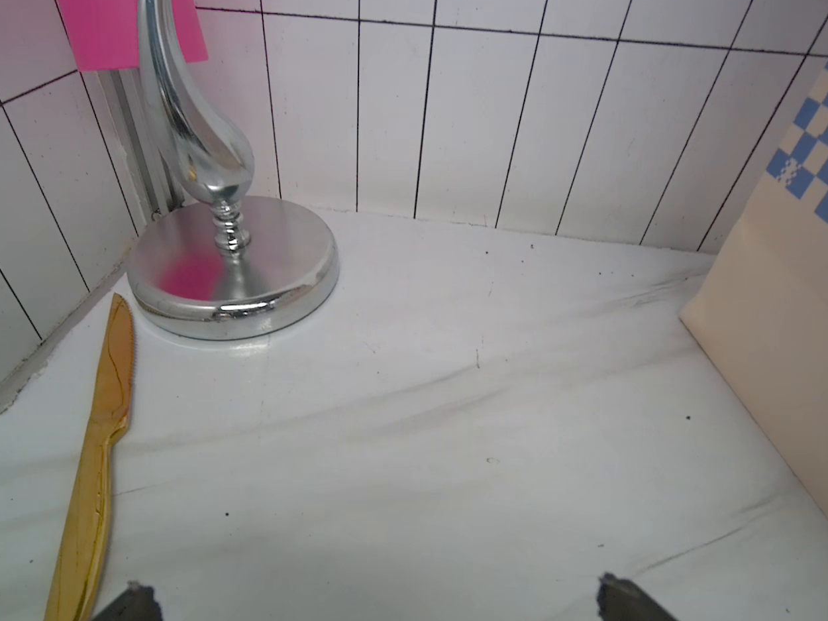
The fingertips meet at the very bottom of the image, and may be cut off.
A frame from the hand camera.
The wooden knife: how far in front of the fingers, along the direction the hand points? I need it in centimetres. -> About 6.6 centimetres
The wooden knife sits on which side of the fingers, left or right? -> Left
